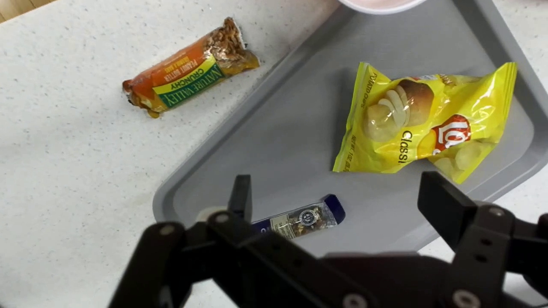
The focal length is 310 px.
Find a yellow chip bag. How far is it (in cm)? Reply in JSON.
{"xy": [428, 119], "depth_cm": 29.8}
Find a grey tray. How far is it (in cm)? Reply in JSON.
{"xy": [282, 141], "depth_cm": 34.9}
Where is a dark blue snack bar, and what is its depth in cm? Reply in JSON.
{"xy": [310, 217], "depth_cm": 37.9}
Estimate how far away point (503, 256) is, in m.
0.083
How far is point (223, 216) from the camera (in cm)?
11.3
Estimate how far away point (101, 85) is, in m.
0.315
